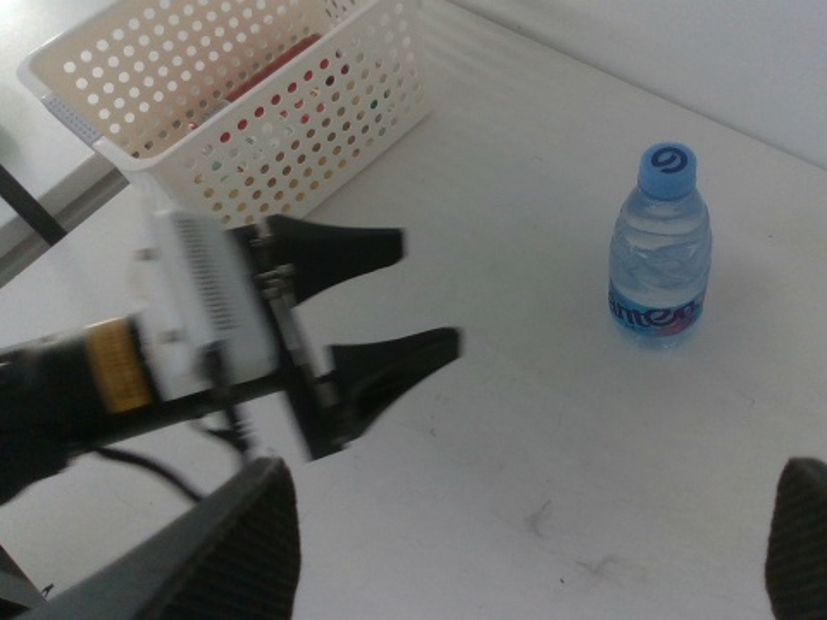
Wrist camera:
Operator: How far to the left or right of where the gripper is pointing is the bottle @ [660, 243] (cm)?
Robot: right: 9.4 cm
Operator: How far ahead of the fingertips, along the gripper's axis, is the bottle @ [660, 243] (cm)?
Robot: 35.0 cm
